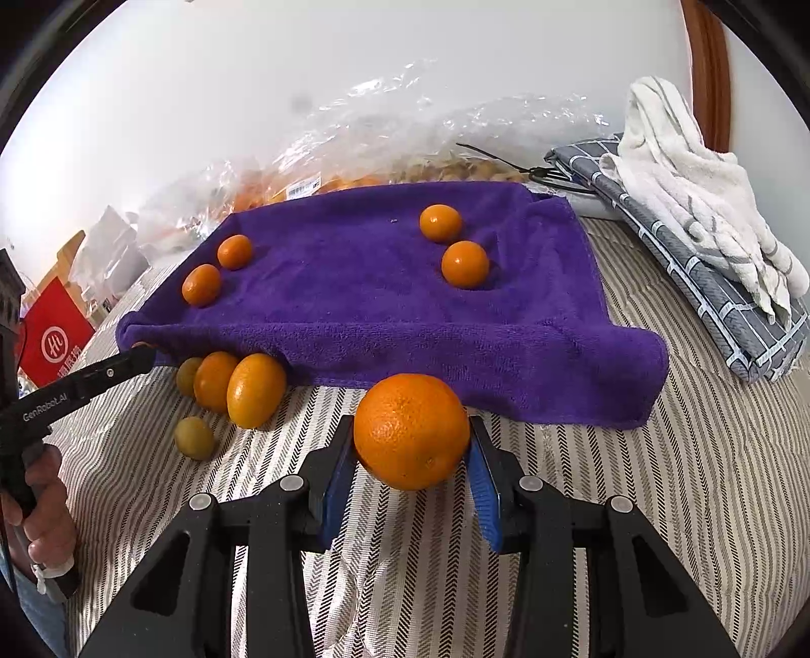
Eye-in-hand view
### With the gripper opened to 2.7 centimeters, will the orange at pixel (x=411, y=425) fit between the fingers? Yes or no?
no

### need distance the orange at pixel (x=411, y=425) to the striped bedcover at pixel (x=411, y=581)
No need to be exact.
~6 centimeters

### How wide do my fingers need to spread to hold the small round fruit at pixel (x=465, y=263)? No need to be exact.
~3 centimeters

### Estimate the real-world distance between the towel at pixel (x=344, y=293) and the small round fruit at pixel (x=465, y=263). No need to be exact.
~9 centimeters

